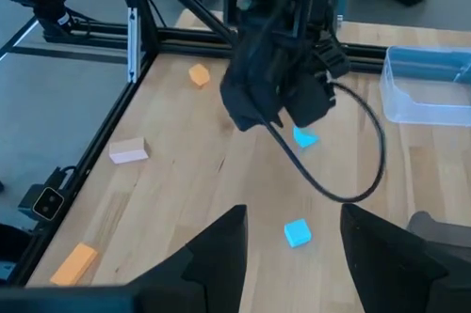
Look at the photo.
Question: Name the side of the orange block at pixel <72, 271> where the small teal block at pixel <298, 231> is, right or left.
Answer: right

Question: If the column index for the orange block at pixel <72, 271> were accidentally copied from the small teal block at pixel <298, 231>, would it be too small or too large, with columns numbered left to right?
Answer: too large

